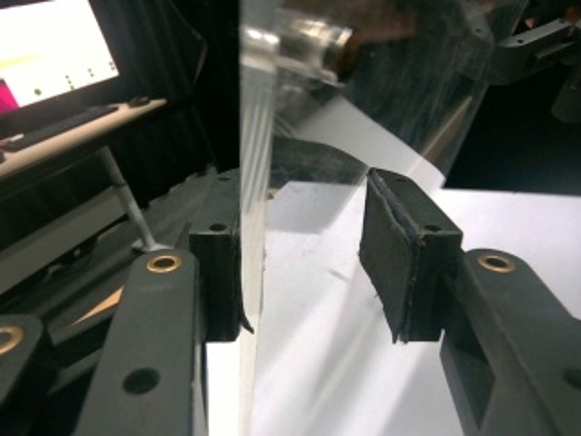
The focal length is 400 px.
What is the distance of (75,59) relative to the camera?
1662 millimetres

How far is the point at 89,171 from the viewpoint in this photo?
6.240 feet

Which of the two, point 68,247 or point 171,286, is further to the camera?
point 68,247

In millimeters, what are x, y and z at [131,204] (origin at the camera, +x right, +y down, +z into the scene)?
(-751, -64, 1848)

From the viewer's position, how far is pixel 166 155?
2537 mm

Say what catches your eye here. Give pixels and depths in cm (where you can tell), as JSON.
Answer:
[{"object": "lit monitor", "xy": [0, 55], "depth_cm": 144.5}, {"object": "clear panel", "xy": [300, 137]}]

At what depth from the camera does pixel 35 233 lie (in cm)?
158.5

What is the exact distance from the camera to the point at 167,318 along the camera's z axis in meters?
0.061

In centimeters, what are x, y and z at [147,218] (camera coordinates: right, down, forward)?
(-86.0, 0.6, 236.0)

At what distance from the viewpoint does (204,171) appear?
2815 mm

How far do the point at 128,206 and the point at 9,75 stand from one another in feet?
2.236

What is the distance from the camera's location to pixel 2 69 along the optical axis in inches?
57.31

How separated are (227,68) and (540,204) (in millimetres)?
1235

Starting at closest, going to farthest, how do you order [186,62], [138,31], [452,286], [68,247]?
1. [452,286]
2. [68,247]
3. [138,31]
4. [186,62]

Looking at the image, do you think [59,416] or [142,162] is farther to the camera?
[142,162]

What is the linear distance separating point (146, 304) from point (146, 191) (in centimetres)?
255.8

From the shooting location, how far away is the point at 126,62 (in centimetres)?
215.5

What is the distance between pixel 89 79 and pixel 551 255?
187.5cm
